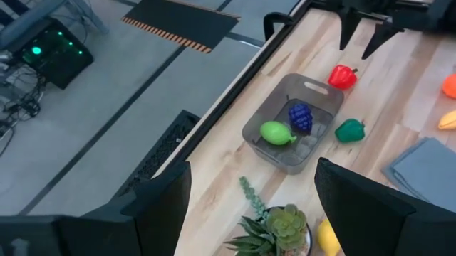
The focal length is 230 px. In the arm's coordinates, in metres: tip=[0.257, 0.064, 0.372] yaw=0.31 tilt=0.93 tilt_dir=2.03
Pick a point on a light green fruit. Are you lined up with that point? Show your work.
Light green fruit: at (274, 131)
Where the gripper would land if it went straight down: (277, 244)
Offset right in the picture ≈ 0.016 m
Offset up in the picture ≈ 0.222 m
Picture right, in the arm's axes = (cos(yaw), sin(yaw)) = (cos(0.31), sin(0.31)) = (0.952, 0.305)
Picture up, in the arm's axes = (-sin(yaw), cos(yaw)) = (-0.305, 0.952)
Move = offset right · picture right + offset up · picture up = 0.016 · (0.952, 0.305) + 0.222 · (-0.305, 0.952) = (-0.052, 0.216) m
Target = tip + move = (0.257, 0.064) + (-0.052, 0.216) = (0.205, 0.280) m
Distance to move = √((-0.052)² + 0.216²) = 0.222 m
Lined up (within 0.02 m)? 0.222 ≥ 0.02, so no
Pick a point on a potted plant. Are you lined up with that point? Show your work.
Potted plant: at (278, 237)
Where the gripper would land if it went straight down: (277, 244)
Offset right in the picture ≈ 0.002 m
Offset up in the picture ≈ 0.012 m
Picture right, in the arm's axes = (cos(yaw), sin(yaw)) = (cos(0.31), sin(0.31)) = (0.952, 0.305)
Picture up, in the arm's axes = (-sin(yaw), cos(yaw)) = (-0.305, 0.952)
Move = offset right · picture right + offset up · picture up = 0.002 · (0.952, 0.305) + 0.012 · (-0.305, 0.952) = (-0.002, 0.012) m
Target = tip + move = (0.257, 0.064) + (-0.002, 0.012) = (0.255, 0.076) m
Distance to move = √((-0.002)² + 0.012²) = 0.012 m
Lined up (within 0.02 m)? 0.012 < 0.02, so yes
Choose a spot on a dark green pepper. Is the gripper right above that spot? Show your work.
Dark green pepper: at (350, 134)
Where the gripper would land if it went straight down: (277, 244)
Offset right in the picture ≈ 0.167 m
Offset up in the picture ≈ 0.200 m
Picture right, in the arm's axes = (cos(yaw), sin(yaw)) = (cos(0.31), sin(0.31)) = (0.952, 0.305)
Picture up, in the arm's axes = (-sin(yaw), cos(yaw)) = (-0.305, 0.952)
Move = offset right · picture right + offset up · picture up = 0.167 · (0.952, 0.305) + 0.200 · (-0.305, 0.952) = (0.098, 0.241) m
Target = tip + move = (0.257, 0.064) + (0.098, 0.241) = (0.355, 0.305) m
Distance to move = √(0.098² + 0.241²) = 0.260 m
Lined up (within 0.02 m)? 0.260 ≥ 0.02, so no
